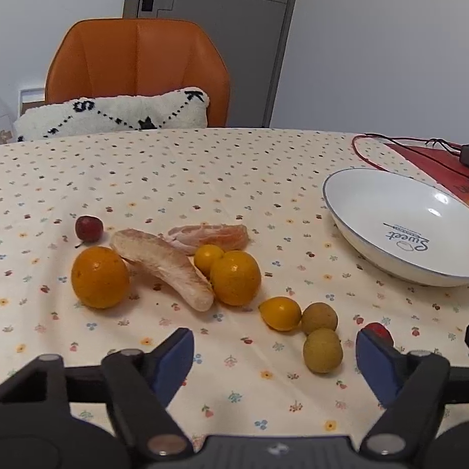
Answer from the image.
Accounting for perspective, the smaller of the small yellow fruit located at [280, 313] and the small orange fruit located at [99, 276] is the small yellow fruit.
Carrying the small orange fruit located at [99, 276] to the small yellow fruit located at [280, 313] means a horizontal move to the right in the frame.
direction to move the white bowl located at [408, 227] to reach the small orange fruit located at [99, 276], left or right: left
Vertical direction in the photo, the small yellow fruit located at [280, 313] to the white bowl located at [408, 227]: up.
